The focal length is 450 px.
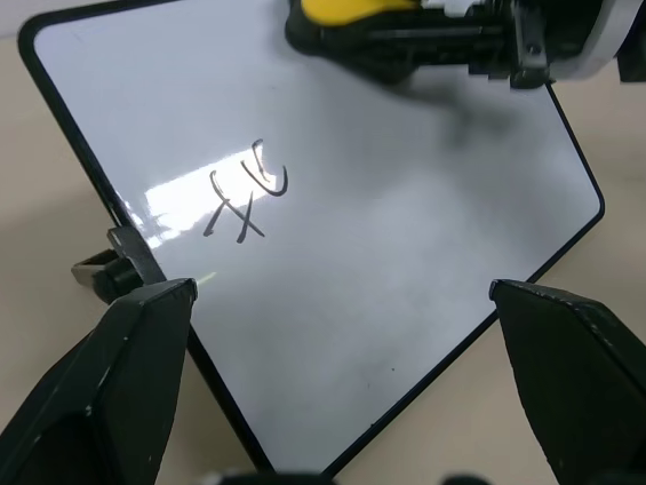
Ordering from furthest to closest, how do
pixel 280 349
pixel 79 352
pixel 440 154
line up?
pixel 440 154 → pixel 280 349 → pixel 79 352

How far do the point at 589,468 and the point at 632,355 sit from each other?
0.064 feet

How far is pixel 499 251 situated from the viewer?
0.751ft

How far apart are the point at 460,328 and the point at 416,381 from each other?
1.36 inches

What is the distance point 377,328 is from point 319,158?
2.88 inches

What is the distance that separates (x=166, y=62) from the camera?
16.3cm

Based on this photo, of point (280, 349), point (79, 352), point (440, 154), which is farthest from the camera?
point (440, 154)

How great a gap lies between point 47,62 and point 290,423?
14.2 cm

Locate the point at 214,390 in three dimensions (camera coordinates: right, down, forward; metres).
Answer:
(-0.035, 0.048, 0.145)

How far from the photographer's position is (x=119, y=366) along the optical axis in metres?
0.064

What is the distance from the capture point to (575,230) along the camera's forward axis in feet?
0.885

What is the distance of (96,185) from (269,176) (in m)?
0.061

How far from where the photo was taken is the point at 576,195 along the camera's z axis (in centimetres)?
27.5

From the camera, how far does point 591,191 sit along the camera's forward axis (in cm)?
28.4

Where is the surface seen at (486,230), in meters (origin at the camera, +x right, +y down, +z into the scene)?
(0.081, -0.006, 0.226)

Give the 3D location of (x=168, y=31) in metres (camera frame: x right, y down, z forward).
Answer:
(-0.057, -0.078, 0.166)

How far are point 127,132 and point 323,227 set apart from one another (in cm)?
7.8

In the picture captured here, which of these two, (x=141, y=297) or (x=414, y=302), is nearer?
(x=141, y=297)

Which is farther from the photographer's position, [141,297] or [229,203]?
[229,203]

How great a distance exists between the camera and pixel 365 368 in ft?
0.576

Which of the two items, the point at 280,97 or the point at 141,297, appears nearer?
the point at 141,297

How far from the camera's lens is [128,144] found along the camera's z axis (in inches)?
5.82

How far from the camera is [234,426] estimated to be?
5.70 inches
